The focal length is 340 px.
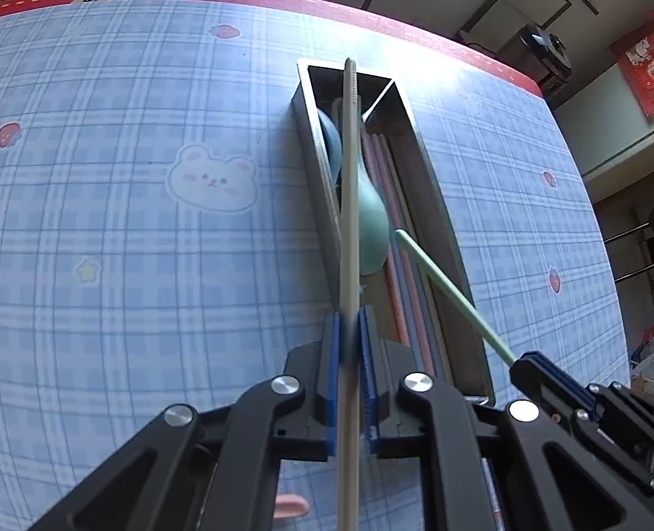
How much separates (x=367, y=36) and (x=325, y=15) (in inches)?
2.29

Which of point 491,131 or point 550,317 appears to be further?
point 491,131

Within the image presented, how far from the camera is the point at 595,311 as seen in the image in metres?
0.365

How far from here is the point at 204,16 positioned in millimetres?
266

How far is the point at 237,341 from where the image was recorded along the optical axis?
207 millimetres

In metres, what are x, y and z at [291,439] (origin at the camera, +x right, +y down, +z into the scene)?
(-0.008, 0.039, 0.069)

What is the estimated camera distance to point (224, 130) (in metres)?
0.242

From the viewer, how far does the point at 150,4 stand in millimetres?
245

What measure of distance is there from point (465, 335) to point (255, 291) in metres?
0.152

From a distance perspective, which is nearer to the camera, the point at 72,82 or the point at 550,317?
the point at 72,82

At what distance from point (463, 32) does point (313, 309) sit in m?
1.462

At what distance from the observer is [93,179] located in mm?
194

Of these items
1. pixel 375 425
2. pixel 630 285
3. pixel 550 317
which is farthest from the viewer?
pixel 630 285

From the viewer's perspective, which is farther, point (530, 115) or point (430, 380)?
point (530, 115)

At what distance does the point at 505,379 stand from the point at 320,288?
0.643 feet

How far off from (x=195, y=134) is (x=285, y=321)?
0.504ft

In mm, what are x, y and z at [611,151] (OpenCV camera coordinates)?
(1418, -539, 1184)

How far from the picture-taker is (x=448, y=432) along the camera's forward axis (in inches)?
2.52

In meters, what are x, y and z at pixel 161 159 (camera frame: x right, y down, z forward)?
(-0.120, -0.073, 0.217)

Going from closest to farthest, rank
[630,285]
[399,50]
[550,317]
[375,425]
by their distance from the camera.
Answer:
1. [375,425]
2. [550,317]
3. [399,50]
4. [630,285]

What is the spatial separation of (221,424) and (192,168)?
0.198 m

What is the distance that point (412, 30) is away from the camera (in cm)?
38.7

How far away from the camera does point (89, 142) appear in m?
0.198
